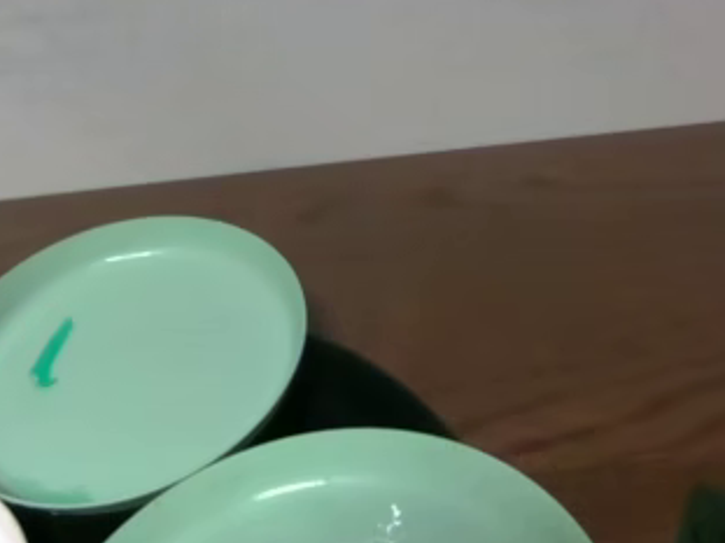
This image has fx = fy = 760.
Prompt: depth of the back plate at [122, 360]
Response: Approximately 37.7 cm.

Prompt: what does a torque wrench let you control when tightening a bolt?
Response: how much turning force you apply

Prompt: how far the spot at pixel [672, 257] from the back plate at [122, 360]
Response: Roughly 32.3 cm.

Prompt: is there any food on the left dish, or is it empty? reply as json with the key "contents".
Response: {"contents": "empty"}

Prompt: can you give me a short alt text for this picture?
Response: two mint green dishes sit on a brown wooden surface near a pale wall or backdrop.

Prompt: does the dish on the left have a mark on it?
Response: yes, there's a streak on its surface.

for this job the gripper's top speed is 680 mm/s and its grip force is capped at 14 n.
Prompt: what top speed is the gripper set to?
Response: the gripper's top speed is set to 680 mm/s.

